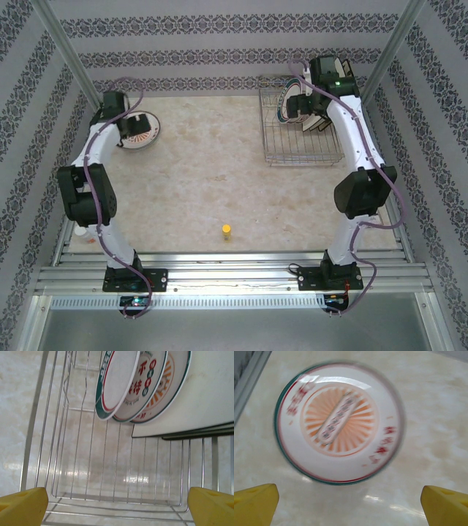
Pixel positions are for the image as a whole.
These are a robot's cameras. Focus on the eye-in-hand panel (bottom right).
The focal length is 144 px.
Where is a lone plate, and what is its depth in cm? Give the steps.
Pixel: (340, 422)
Edge pixels: (274, 422), (403, 422)
Size in the image = 403 - 274 = 129 px
Actual size ~ 20.5 cm
Depth = focal length * actual size / size in the image = 144 * 20.5 / 129 = 22.9 cm
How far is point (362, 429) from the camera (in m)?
0.250
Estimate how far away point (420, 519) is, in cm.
22.9
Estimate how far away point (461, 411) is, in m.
0.271
